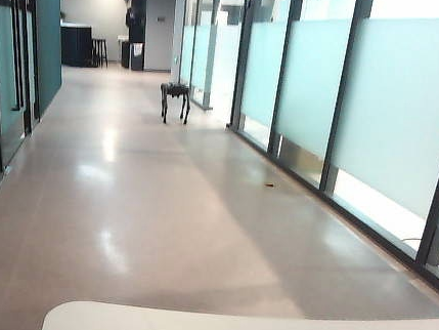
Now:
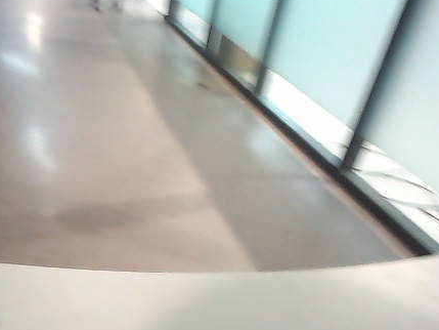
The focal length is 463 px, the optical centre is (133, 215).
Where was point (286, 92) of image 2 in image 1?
[354, 188]
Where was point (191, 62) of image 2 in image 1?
[258, 164]
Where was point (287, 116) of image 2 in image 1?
[358, 211]
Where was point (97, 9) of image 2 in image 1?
[166, 123]
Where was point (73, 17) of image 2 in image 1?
[145, 131]
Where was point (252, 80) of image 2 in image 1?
[319, 178]
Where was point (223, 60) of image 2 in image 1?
[289, 162]
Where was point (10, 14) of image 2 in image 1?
[91, 131]
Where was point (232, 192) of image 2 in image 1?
[305, 283]
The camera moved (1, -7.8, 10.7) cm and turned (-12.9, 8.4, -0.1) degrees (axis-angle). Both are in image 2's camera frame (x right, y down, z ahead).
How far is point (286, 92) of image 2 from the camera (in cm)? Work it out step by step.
Same point in image 1: (354, 188)
Lens distortion: small
Without the rotation = (354, 188) rotated by (12.9, -8.4, 0.1) degrees = (282, 85)
Shift in y = 85 - 92 = -7 px, too small to triangulate
Estimated depth ≈ 285.2 cm
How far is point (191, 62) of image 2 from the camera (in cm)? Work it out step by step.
Same point in image 1: (258, 164)
Lens distortion: small
Without the rotation = (258, 164) rotated by (12.9, -8.4, 0.1) degrees = (192, 57)
Shift in y = 57 - 62 = -5 px, too small to triangulate
Estimated depth ≈ 382.3 cm
